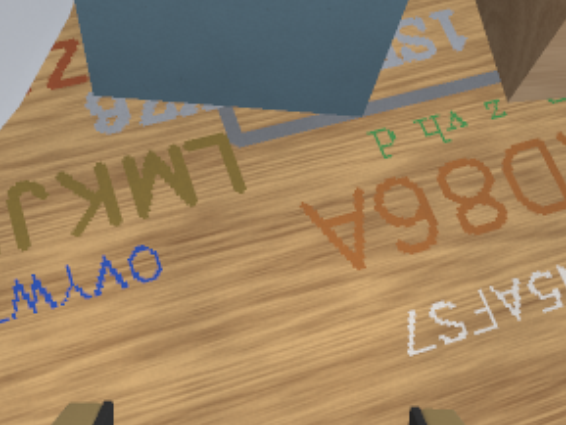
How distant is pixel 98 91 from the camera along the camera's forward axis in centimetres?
15.8

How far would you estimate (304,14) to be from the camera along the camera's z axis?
0.446 ft

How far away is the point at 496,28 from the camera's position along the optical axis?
0.17 meters

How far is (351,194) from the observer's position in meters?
0.16
